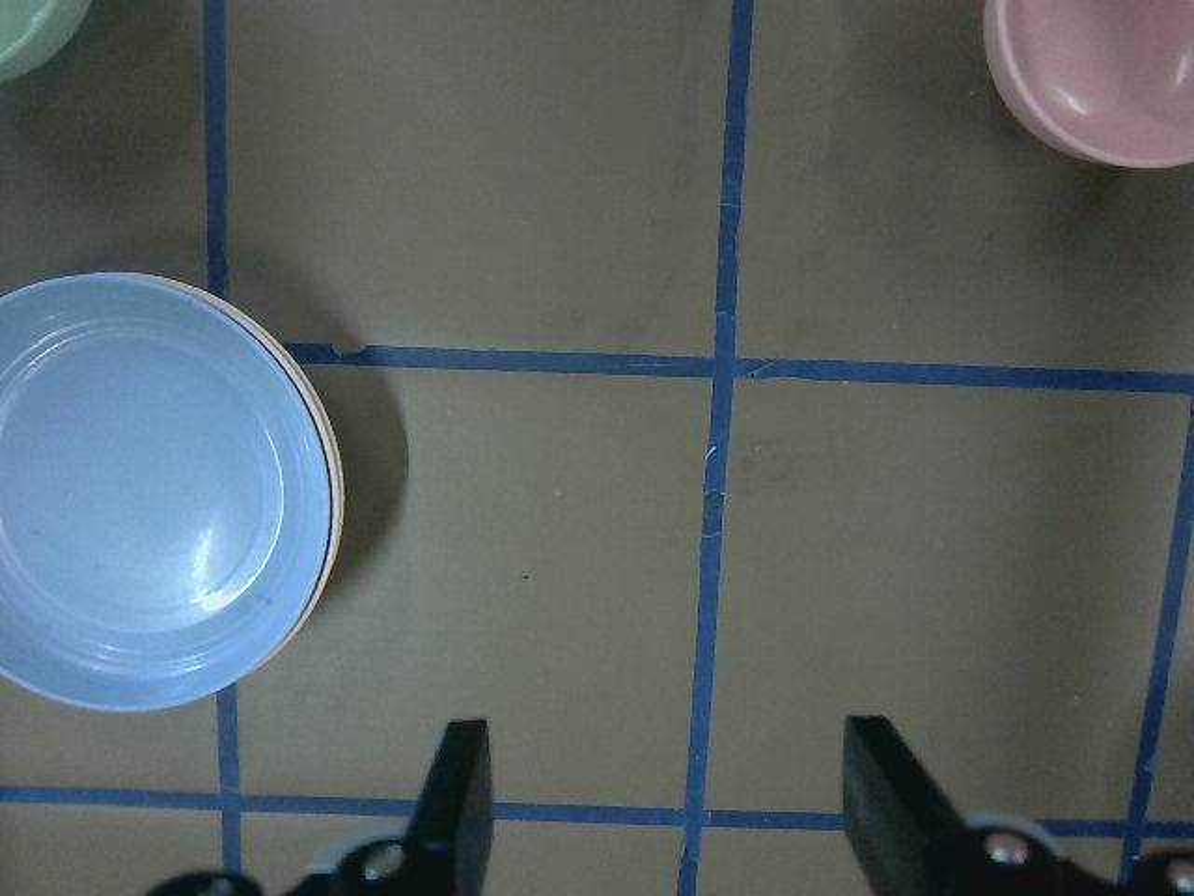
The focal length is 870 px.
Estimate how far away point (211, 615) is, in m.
0.434
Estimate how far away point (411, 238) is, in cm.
41.6
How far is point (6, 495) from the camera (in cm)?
42.4
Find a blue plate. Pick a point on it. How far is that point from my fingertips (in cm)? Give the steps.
Where the fingertips would meet: pixel (664, 760), depth: about 16.0 cm
Blue plate: pixel (168, 480), depth: about 42.5 cm
Forward = object depth - fingertip depth = 42.5 - 16.0 = 26.5 cm
Right of the fingertips: about -22.4 cm
Down from the fingertips: about -4.2 cm
Straight-line distance = sqrt(forward^2 + right^2 + down^2) = sqrt(26.5^2 + (-22.4)^2 + (-4.2)^2) = 35.0 cm
